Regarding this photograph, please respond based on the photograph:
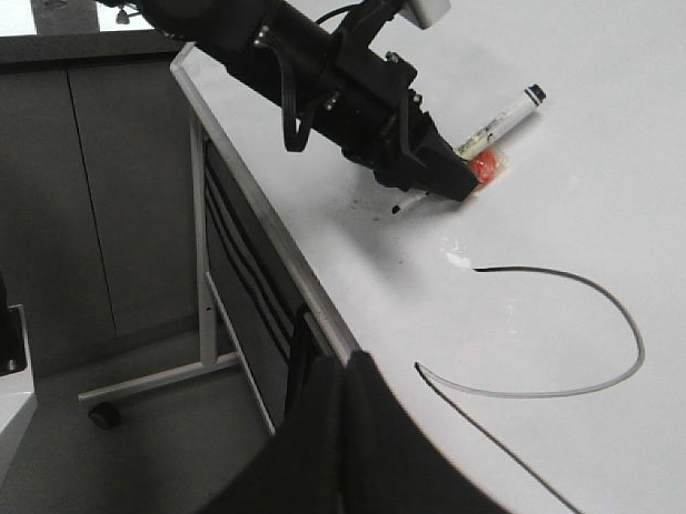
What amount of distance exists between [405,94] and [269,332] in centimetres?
45.9

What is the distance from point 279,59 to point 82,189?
0.832 metres

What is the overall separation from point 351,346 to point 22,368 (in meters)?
0.289

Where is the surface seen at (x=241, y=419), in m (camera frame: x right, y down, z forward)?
(-0.234, 0.375, 1.275)

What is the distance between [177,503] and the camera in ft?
3.715

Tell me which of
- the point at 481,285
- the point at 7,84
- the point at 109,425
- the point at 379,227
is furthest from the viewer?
the point at 109,425

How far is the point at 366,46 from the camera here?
0.320 meters

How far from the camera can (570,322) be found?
0.336 metres

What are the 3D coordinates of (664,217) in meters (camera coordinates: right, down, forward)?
(0.189, -0.024, 0.320)

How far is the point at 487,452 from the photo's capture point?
343 mm

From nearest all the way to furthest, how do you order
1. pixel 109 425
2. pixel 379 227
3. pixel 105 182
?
1. pixel 379 227
2. pixel 105 182
3. pixel 109 425

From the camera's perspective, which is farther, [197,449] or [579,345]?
[197,449]

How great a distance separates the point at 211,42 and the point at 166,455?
1097 mm

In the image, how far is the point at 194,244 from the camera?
1.205 metres

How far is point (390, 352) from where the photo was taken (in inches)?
16.08

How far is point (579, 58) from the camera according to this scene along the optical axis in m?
0.384

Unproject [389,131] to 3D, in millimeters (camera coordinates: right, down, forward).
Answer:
(29, -78, 335)

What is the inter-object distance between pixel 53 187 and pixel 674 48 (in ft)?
3.172

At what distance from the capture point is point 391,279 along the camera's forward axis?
1.410 ft

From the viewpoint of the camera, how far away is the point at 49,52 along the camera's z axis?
0.821m

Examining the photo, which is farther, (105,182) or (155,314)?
(155,314)

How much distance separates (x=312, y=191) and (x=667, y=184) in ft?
0.974
